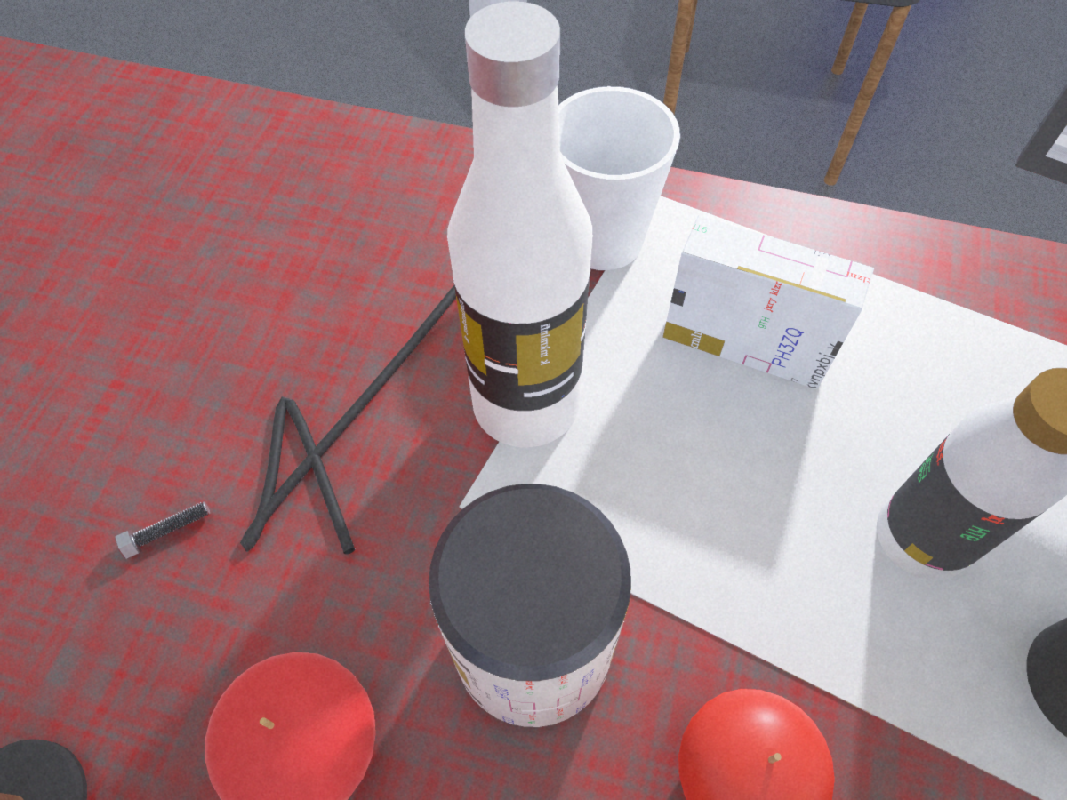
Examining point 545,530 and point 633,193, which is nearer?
point 545,530

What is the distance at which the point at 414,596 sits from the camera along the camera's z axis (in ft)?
1.321

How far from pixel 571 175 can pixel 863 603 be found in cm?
26.2

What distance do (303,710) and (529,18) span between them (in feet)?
0.869

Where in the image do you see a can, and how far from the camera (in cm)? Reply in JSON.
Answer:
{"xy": [531, 600], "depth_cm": 28.9}

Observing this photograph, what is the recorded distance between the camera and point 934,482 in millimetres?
354

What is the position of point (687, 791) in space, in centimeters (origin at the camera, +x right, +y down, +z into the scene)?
(6.2, 15.7, 32.8)

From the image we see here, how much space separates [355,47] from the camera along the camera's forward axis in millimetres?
2073

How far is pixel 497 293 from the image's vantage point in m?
0.327

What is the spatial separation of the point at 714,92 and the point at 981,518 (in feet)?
6.011

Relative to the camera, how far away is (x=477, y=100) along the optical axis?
0.270 metres

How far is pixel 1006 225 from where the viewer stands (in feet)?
5.747

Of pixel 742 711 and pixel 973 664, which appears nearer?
pixel 742 711

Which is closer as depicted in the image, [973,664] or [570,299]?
[570,299]

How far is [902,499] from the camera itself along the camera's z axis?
38.7 centimetres

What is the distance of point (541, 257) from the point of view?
0.315m

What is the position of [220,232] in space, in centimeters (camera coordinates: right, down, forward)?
(-20.0, -10.7, 52.3)

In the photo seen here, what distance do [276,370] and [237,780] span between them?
0.756ft
